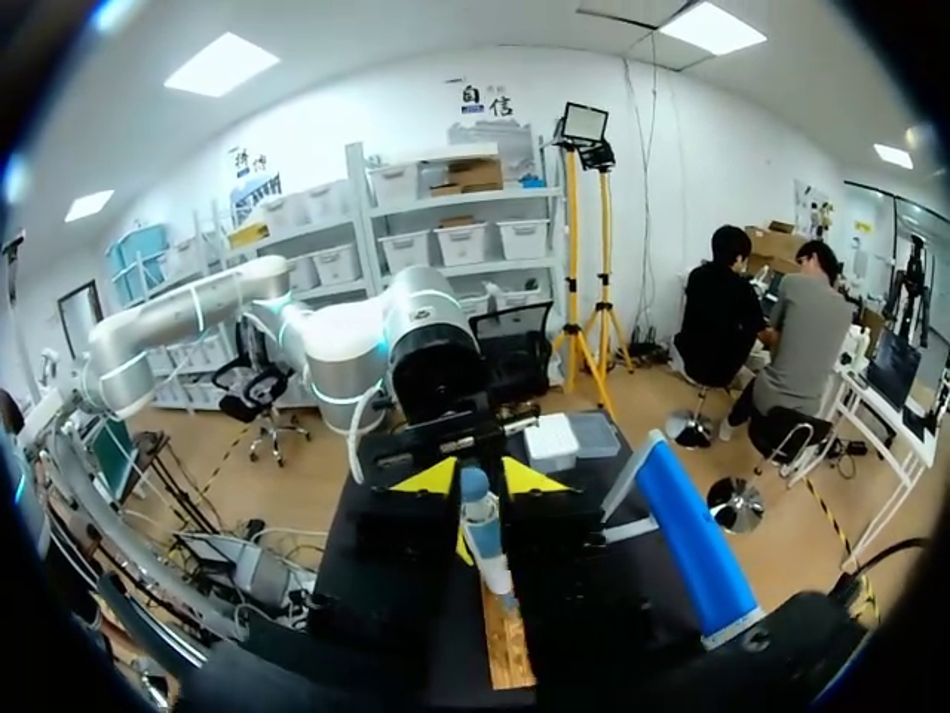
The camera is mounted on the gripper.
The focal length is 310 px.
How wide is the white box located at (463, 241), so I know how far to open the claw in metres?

Around 0.25 m across.

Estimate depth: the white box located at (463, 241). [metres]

Its depth is about 1.70 m.

